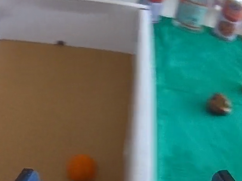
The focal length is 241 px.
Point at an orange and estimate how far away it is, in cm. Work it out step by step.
Position in the image: (81, 168)
Edges: (66, 169), (97, 169)
Apparent size = 97 - 66 = 31 px
Real size: about 3.4 cm
Depth = focal length * real size / apparent size = 241 * 3.4 / 31 = 26.4 cm
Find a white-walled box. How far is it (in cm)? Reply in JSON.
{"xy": [142, 122], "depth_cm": 21.2}
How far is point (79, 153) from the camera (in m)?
0.279
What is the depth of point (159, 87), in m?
0.401
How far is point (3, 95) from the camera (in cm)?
32.5
